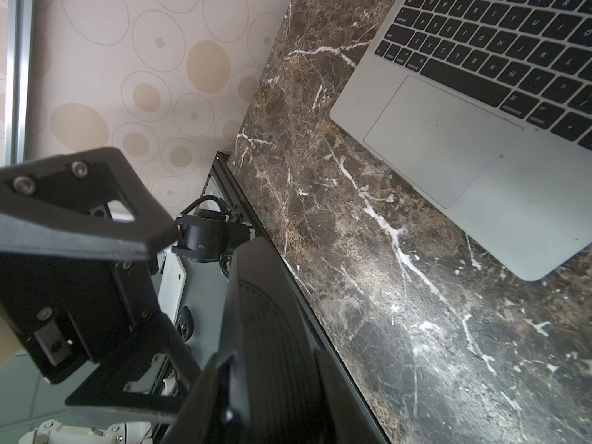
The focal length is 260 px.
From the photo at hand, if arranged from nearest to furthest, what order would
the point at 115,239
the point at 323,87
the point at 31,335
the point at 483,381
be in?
the point at 115,239, the point at 31,335, the point at 483,381, the point at 323,87

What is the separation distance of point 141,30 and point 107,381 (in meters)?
0.60

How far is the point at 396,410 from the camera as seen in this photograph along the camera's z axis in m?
0.29

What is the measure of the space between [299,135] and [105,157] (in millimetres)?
380

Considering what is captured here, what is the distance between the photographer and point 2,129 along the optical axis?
1.495 ft

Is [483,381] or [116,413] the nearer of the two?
[116,413]

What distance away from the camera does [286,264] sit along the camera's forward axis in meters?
0.45

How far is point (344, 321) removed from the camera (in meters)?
0.35

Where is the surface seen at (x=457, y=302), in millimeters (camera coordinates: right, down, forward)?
(153, 72, 264)

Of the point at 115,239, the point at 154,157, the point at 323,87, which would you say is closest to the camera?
the point at 115,239

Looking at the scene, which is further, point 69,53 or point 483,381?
point 69,53

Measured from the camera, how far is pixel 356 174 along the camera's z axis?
365 mm

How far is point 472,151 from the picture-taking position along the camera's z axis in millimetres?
262

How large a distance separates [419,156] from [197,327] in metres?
0.64

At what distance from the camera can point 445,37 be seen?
0.29 m

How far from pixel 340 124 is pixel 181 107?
1.386ft

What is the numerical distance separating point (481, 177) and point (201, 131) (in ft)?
2.00

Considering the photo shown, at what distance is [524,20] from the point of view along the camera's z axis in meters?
0.25

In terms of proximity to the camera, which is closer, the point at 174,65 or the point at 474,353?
the point at 474,353

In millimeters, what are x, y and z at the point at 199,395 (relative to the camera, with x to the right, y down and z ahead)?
(-27, 45, 69)

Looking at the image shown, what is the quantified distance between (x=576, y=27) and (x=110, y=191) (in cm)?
34.8

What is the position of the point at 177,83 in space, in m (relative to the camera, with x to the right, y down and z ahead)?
(-0.276, -0.299, 0.569)

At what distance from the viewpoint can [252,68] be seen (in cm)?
63.7
